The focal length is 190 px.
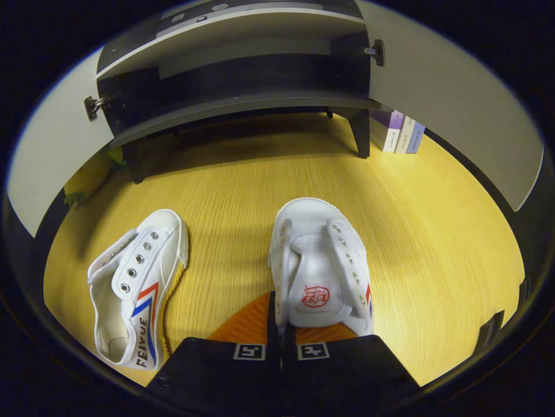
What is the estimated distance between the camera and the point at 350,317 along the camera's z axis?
0.091 meters

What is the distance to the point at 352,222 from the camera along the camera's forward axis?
0.216 m

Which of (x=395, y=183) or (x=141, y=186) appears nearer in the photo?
(x=395, y=183)

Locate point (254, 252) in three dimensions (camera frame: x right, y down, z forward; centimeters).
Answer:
(-2.6, 5.5, 20.0)

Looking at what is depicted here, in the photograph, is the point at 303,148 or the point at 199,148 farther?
the point at 199,148

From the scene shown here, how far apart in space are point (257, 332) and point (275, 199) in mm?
196

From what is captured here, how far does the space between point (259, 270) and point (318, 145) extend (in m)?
0.294

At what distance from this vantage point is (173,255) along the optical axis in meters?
0.164

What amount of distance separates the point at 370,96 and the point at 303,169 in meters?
0.183

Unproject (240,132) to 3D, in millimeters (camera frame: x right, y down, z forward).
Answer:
(-94, -221, 431)

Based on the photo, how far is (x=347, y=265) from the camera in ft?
0.380

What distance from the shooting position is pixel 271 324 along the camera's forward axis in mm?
93

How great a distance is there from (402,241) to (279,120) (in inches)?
18.12

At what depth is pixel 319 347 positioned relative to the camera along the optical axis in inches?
2.40

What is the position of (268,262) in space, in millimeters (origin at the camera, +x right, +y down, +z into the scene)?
(-9, 62, 180)

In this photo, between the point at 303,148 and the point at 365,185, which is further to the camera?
the point at 303,148

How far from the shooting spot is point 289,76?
0.323 meters

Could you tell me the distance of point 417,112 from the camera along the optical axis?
133 millimetres

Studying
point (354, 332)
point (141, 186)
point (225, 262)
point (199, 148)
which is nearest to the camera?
point (354, 332)

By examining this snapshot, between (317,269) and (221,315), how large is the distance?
4.54 inches

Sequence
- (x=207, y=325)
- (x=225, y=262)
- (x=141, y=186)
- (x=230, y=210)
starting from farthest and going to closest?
(x=141, y=186) → (x=230, y=210) → (x=225, y=262) → (x=207, y=325)

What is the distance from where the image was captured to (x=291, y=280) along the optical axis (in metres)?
0.118

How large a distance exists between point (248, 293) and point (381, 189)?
0.811 feet
